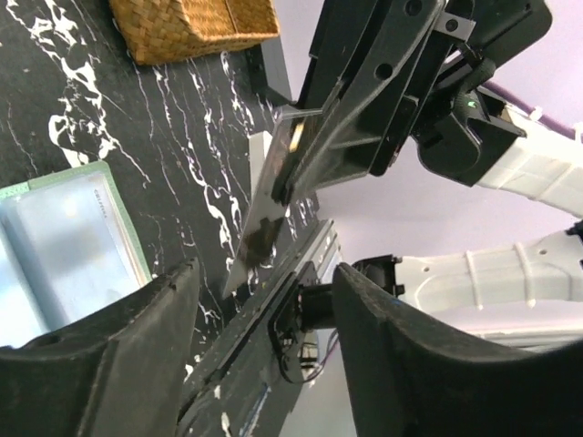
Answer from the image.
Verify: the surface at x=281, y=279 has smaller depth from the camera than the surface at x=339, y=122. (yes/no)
no
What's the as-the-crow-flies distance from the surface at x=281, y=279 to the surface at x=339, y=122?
approximately 36 cm
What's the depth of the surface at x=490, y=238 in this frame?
approximately 73 cm
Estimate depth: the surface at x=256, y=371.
approximately 42 cm
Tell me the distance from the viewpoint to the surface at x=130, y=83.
approximately 31 cm
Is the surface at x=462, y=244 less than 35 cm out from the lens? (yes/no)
no
